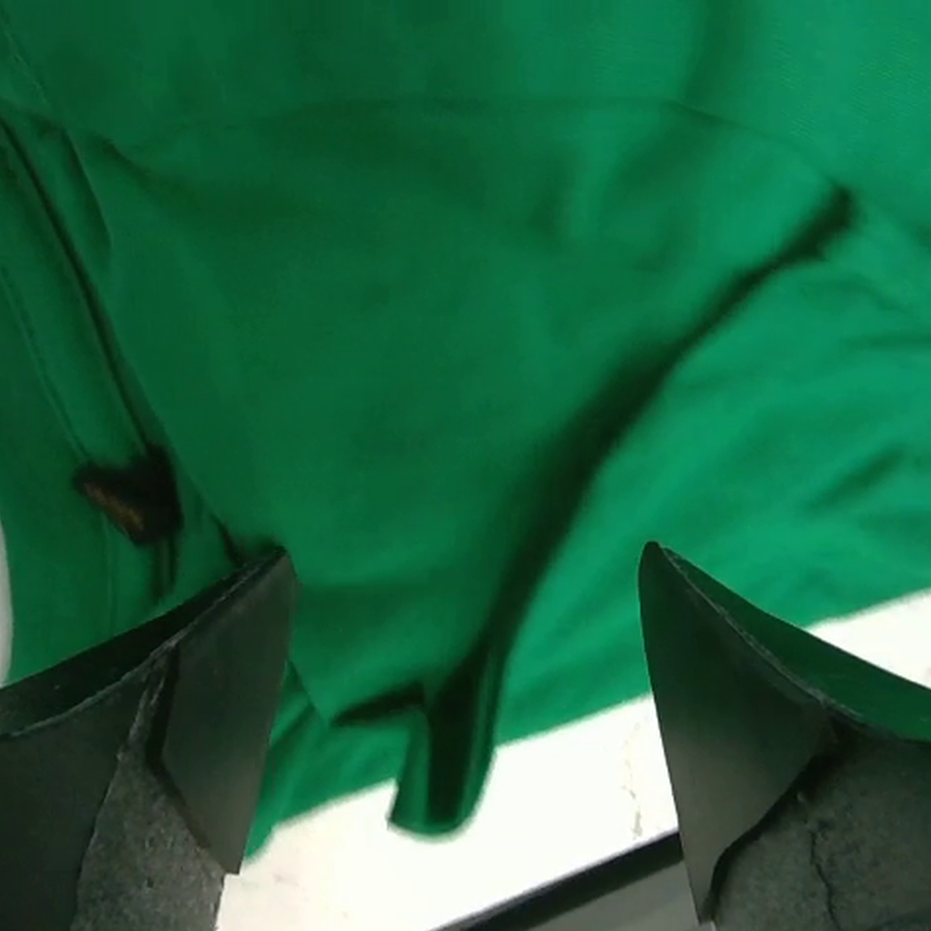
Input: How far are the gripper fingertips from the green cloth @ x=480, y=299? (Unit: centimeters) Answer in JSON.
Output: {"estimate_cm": 5.2}
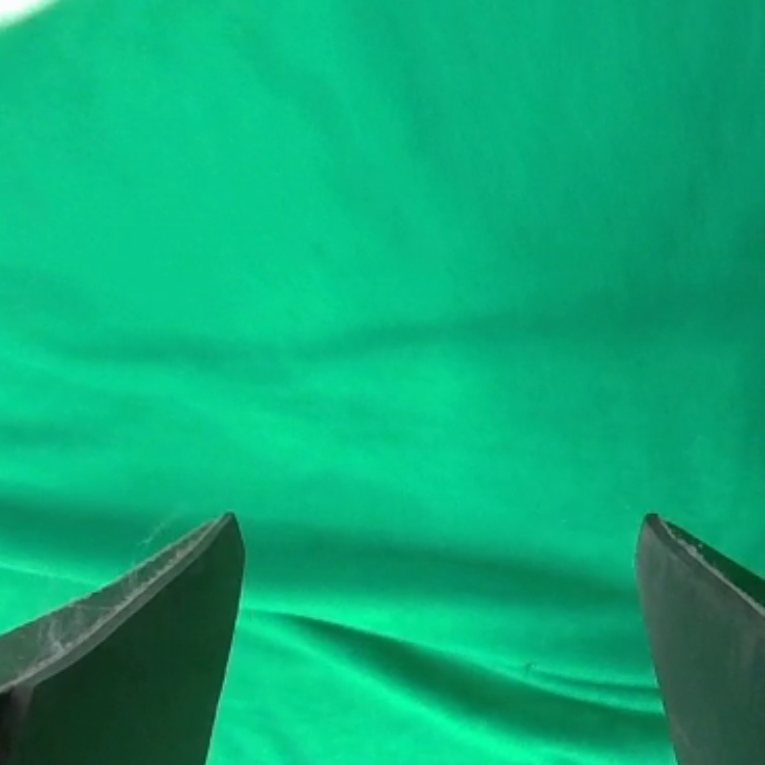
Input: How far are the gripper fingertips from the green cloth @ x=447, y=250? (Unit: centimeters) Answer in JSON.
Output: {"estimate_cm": 8.1}
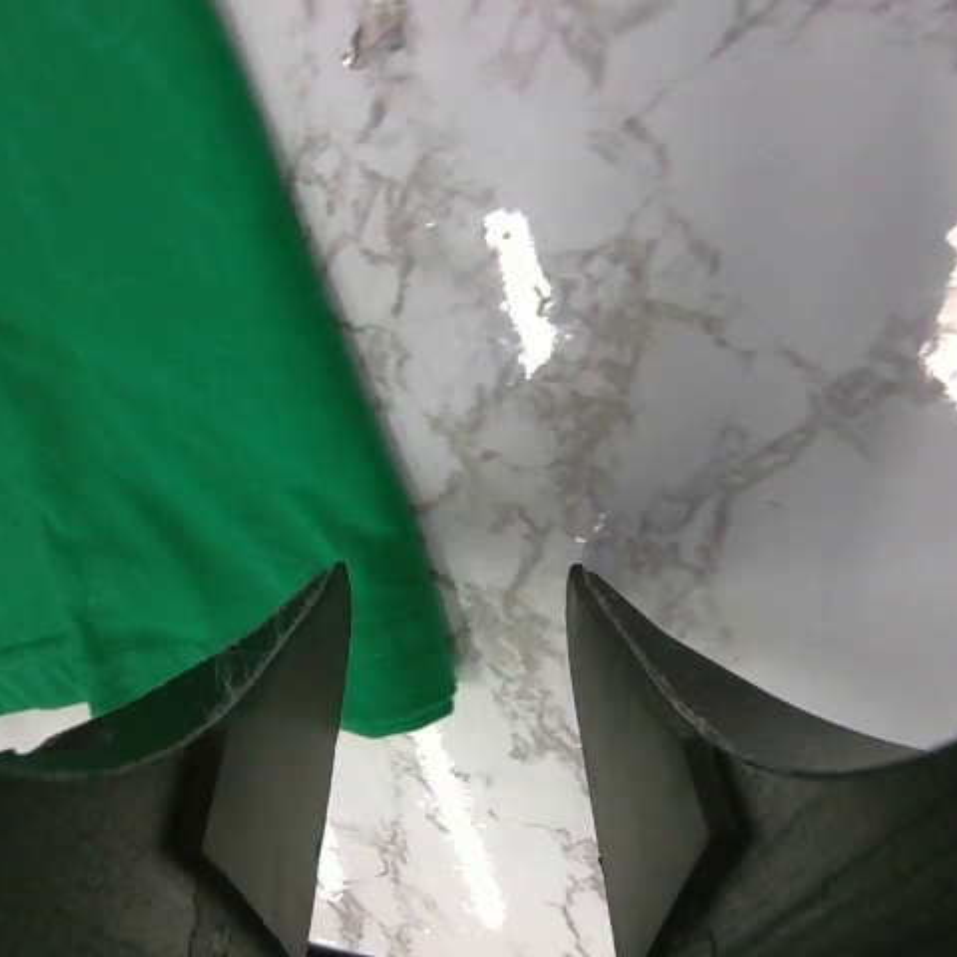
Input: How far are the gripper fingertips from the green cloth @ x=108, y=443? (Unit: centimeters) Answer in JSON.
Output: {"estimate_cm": 9.3}
